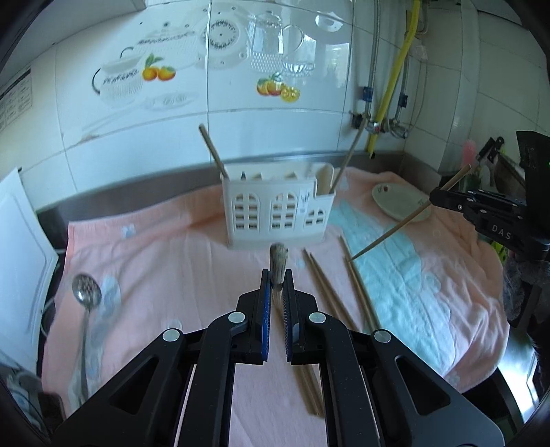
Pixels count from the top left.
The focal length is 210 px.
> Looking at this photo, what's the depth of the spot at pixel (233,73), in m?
~0.329 metres.
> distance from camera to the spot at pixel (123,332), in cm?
~22.0 centimetres.
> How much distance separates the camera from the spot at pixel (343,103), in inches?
~18.0 inches.
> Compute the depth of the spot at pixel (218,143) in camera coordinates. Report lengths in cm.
~40.8 centimetres.
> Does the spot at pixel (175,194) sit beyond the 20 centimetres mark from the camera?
Yep.
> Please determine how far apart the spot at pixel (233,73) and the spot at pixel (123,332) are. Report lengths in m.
~0.484 metres.
